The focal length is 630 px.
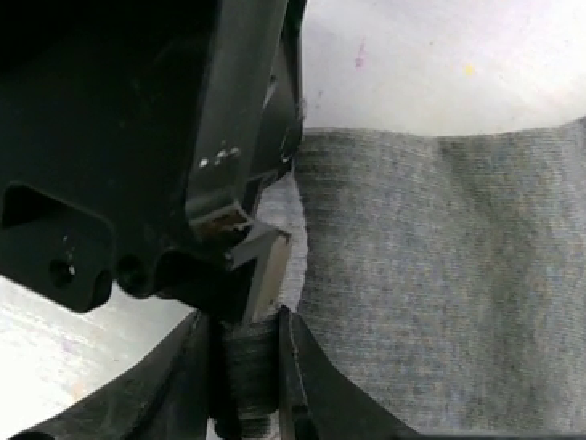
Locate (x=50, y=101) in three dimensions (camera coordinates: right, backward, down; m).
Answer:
(-0.023, -0.060, -0.011)

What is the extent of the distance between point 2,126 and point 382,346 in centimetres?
12.7

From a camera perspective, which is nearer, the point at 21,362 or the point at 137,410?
the point at 137,410

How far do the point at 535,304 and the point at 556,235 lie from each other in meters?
0.020

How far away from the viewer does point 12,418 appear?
15.6cm

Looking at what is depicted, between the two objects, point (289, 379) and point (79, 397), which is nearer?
point (289, 379)

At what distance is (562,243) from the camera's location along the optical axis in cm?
17.7

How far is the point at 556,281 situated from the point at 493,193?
0.030 m

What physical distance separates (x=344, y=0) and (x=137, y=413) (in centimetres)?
13.7

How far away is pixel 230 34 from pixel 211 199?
1.6 centimetres

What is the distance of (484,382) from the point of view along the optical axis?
171mm

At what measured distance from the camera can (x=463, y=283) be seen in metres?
0.172

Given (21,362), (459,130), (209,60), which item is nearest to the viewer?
(209,60)

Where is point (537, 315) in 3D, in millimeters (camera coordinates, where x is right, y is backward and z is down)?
(66, -173, 26)

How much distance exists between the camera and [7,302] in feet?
0.524

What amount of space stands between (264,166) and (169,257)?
76 mm

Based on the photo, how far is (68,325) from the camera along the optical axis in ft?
0.528

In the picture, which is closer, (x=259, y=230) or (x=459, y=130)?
(x=259, y=230)

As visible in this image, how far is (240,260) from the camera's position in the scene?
62 millimetres

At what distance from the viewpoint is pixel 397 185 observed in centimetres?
17.6

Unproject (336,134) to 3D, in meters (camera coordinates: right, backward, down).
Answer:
(0.012, -0.175, -0.023)

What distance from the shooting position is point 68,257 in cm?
7.0

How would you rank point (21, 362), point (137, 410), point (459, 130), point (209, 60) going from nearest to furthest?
point (209, 60)
point (137, 410)
point (21, 362)
point (459, 130)
